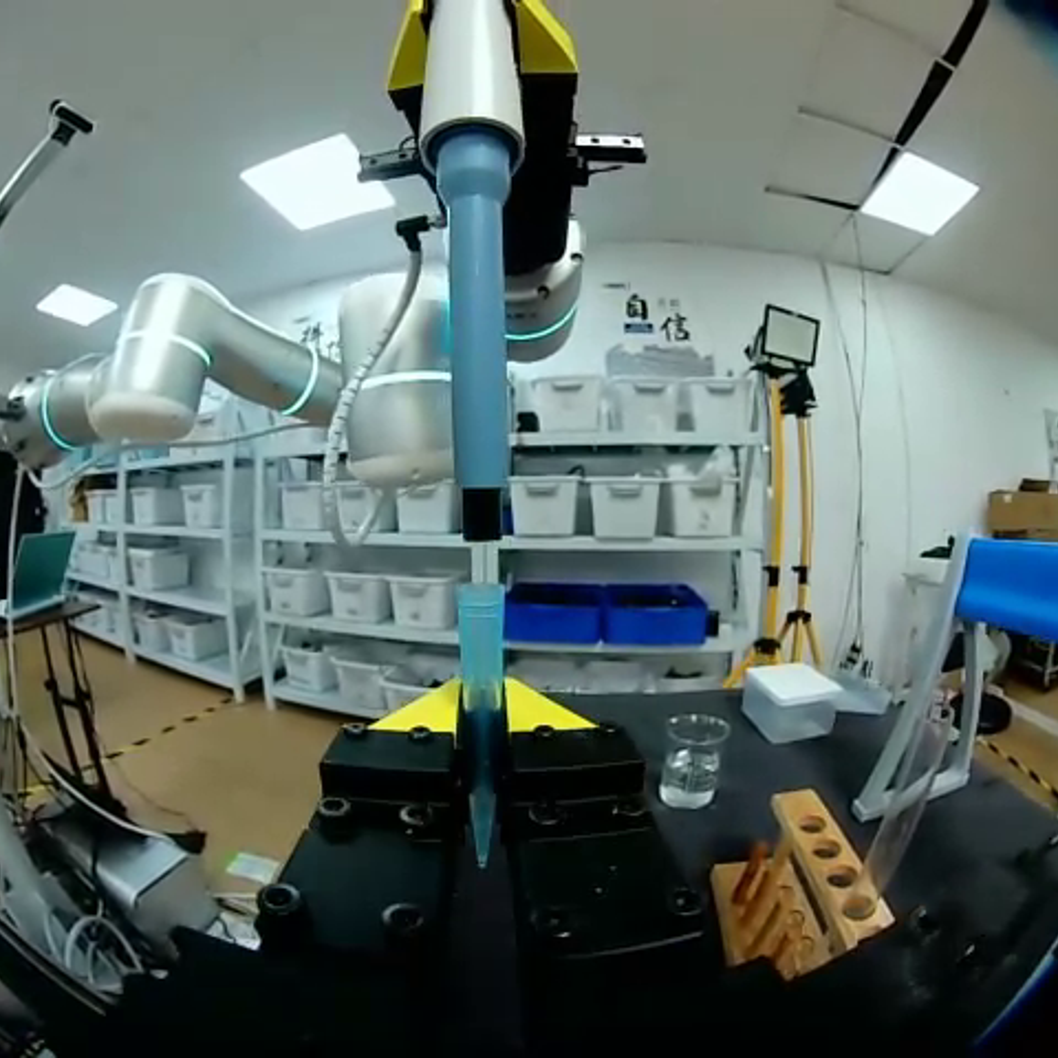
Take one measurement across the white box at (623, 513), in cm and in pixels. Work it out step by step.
Real span: about 22.1 cm
Edges: (623, 479), (623, 536)
Apparent span = 536 - 479 = 57 px
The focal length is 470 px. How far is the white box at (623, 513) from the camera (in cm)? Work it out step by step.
Depth = focal length * real span / apparent span = 470 * 22.1 / 57 = 182.2 cm
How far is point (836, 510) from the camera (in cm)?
200.4
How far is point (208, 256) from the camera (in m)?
2.248
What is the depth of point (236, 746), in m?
1.703
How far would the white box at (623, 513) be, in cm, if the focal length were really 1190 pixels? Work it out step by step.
Depth = focal length * real span / apparent span = 1190 * 22.1 / 57 = 461.4 cm
